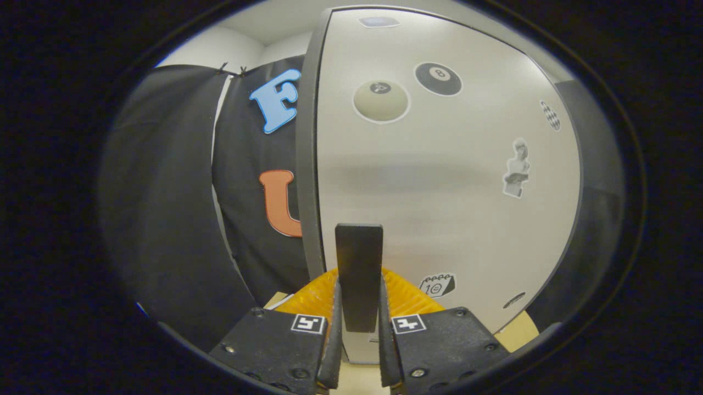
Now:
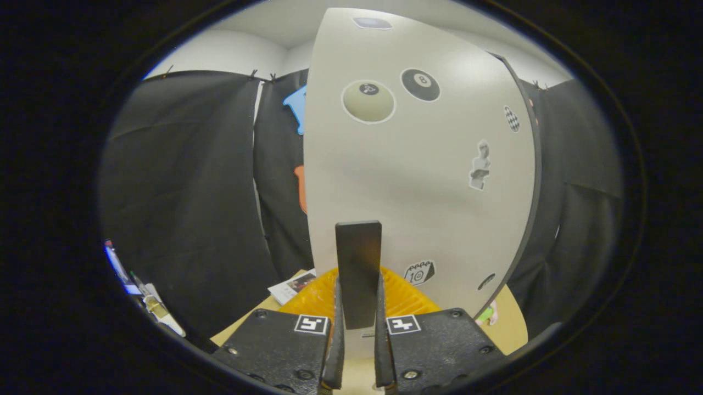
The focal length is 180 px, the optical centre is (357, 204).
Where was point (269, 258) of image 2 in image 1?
[241, 279]
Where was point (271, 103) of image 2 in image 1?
[236, 99]
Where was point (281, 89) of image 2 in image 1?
[250, 83]
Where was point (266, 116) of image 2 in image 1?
[230, 113]
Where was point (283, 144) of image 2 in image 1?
[246, 145]
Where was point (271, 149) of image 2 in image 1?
[232, 152]
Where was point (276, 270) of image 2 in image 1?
[251, 292]
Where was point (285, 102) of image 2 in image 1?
[252, 96]
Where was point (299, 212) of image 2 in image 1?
[267, 227]
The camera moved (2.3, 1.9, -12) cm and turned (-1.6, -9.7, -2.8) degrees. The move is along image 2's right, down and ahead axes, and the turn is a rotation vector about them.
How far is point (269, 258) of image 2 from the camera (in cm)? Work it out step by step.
Same point in image 1: (241, 279)
Lens distortion: too large to triangulate
Depth ~ 94.7 cm
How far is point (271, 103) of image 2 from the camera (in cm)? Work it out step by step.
Same point in image 1: (236, 99)
Lens distortion: too large to triangulate
Depth ~ 82.4 cm
